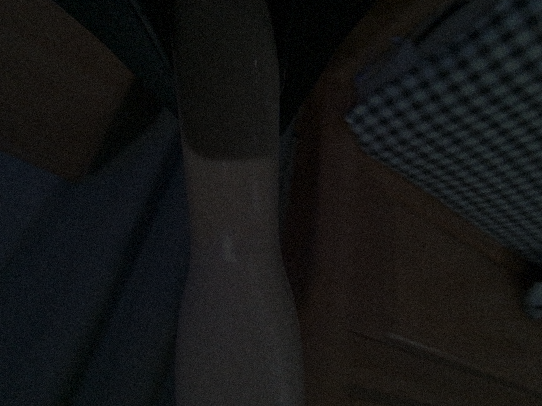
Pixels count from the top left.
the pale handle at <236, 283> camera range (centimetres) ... 9
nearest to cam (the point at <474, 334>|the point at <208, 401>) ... point at <208, 401>
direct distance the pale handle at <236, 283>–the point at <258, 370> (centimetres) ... 3
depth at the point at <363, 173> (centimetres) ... 49
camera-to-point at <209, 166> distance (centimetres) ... 8
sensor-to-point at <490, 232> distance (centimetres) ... 66
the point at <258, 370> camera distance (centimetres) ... 9
